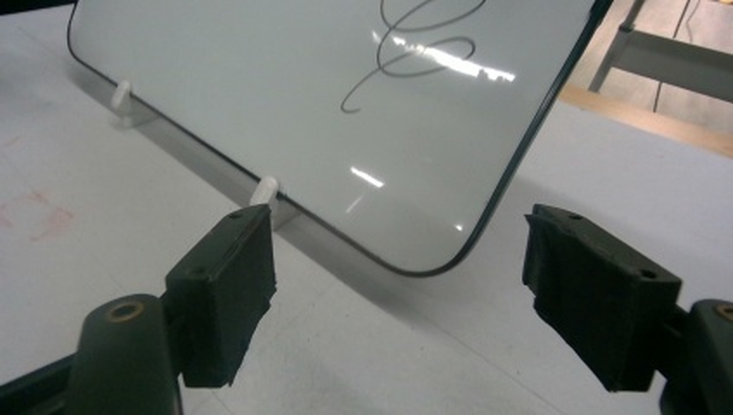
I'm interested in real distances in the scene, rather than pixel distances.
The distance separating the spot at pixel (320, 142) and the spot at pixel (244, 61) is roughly 8.2 cm.
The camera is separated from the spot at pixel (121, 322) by 6.1 cm.
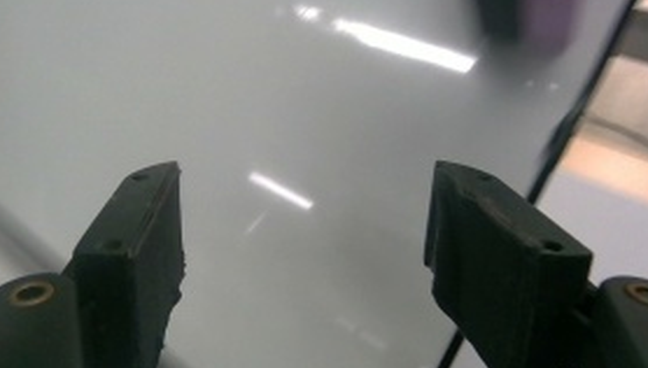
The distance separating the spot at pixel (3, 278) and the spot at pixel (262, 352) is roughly 16.7 cm.
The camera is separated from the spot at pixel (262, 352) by 19.3 cm.
